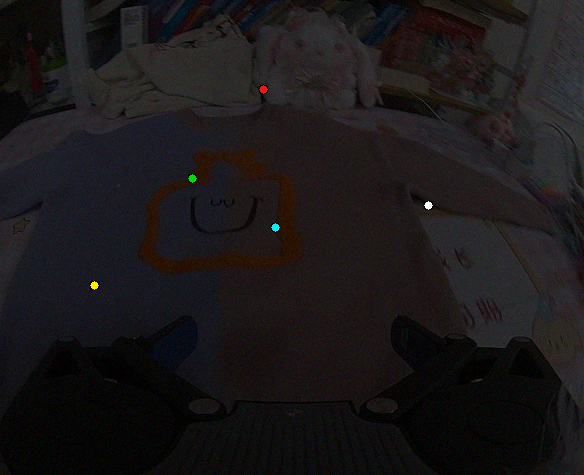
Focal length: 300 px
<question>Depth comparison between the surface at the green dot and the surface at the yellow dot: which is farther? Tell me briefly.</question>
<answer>Looks like the surface at the green dot.</answer>
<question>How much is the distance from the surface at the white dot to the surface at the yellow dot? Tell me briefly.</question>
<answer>Approximately 34.8 cm.</answer>
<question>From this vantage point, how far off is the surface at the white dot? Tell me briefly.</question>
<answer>Close to 32.9 cm.</answer>
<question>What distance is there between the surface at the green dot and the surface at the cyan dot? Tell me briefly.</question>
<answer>It comes to 11.0 cm.</answer>
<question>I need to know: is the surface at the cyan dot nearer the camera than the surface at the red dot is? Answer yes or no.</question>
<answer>yes</answer>
